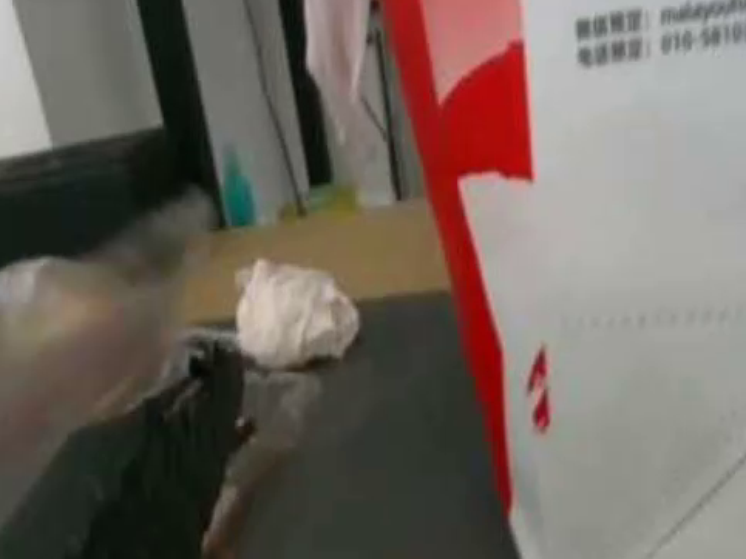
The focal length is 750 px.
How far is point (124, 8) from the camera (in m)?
0.980
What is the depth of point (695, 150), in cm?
23.0
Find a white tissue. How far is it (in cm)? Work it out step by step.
Position in the image: (295, 317)
Opposite edges: (237, 314), (357, 314)
Apparent size = 357 − 237 = 120 px
Actual size ≈ 8.3 cm
Depth = focal length × actual size / apparent size = 750 × 8.3 / 120 = 51.9 cm
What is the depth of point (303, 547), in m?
0.375
